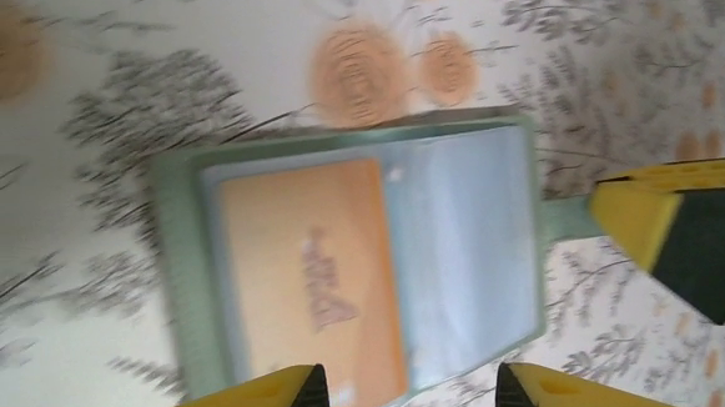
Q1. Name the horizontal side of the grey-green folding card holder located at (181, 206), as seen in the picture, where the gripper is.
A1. Right

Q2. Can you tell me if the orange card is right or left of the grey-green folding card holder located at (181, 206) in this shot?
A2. Right

